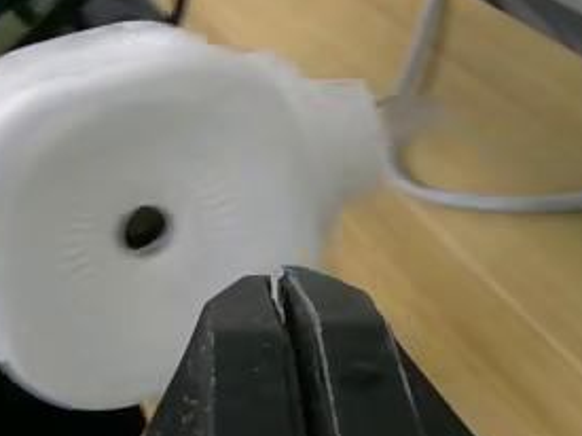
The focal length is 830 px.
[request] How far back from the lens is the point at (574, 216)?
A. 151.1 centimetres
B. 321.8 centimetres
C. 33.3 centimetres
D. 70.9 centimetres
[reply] C
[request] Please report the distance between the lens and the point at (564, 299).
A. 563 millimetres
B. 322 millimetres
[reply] B
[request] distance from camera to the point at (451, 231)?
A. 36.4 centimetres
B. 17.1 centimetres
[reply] A
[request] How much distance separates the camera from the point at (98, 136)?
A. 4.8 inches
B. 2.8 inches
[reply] A
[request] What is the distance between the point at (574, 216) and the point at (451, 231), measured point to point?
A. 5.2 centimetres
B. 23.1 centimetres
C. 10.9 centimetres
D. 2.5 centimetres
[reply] A
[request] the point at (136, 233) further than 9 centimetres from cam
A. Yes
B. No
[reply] A
